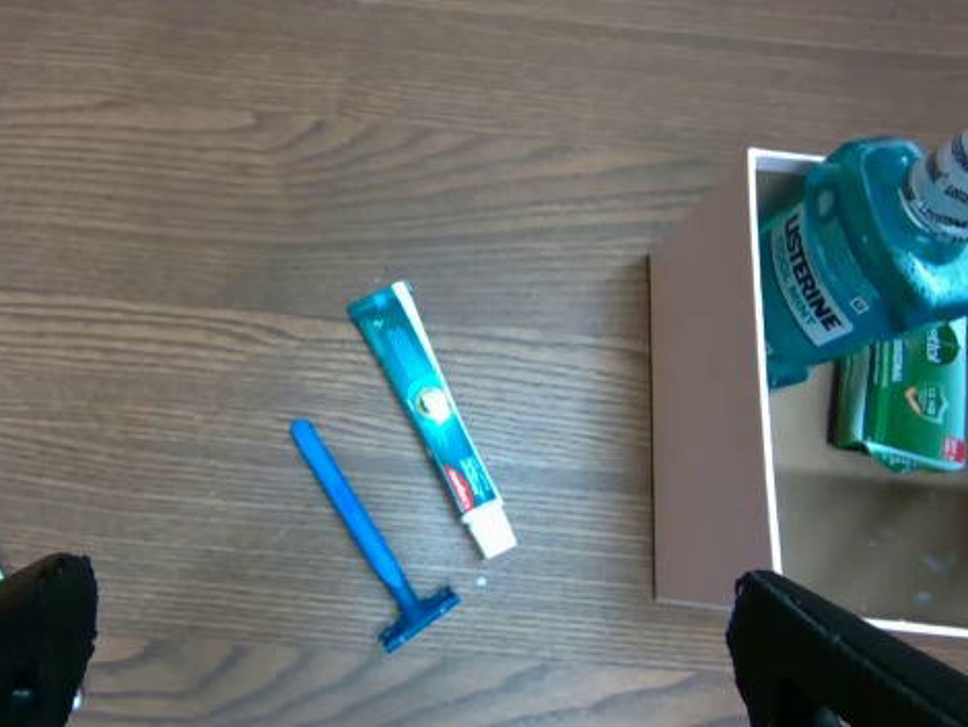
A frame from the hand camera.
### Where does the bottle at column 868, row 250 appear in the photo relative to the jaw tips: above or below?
Above.

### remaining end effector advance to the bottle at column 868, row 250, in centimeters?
15.9

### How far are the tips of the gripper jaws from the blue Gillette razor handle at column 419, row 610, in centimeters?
21.9

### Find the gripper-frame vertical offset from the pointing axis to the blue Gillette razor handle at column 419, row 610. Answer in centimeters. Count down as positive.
16.1

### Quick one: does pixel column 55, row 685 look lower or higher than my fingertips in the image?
Lower.

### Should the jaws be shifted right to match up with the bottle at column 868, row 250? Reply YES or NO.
YES.

